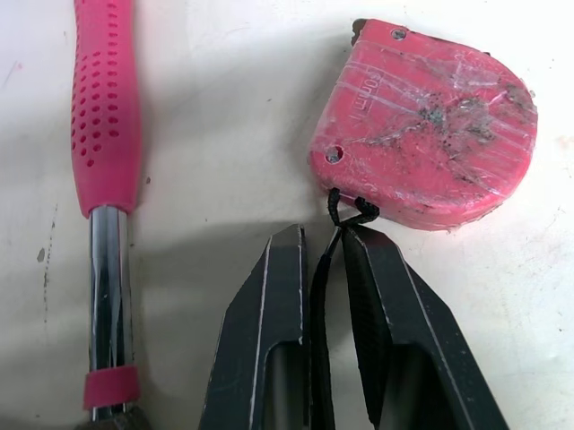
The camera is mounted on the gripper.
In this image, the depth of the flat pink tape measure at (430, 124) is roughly 95 mm.
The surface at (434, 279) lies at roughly 97 mm from the camera.
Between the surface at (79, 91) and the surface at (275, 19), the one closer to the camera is the surface at (79, 91).
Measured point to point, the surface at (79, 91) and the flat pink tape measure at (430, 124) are 112 mm apart.
